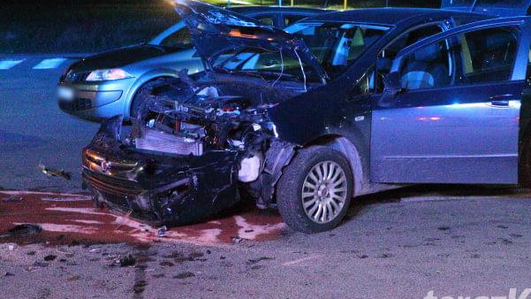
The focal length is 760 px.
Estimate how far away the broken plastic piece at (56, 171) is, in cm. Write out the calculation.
Edge pixels: (37, 167), (71, 178)
Actual size ≈ 31.7 cm
Size in pixels = √((71 - 37)² + (178 - 167)²) = 36 px
Distance = focal length · actual size / size in pixels = 760 · 31.7 / 36 = 669.2 cm
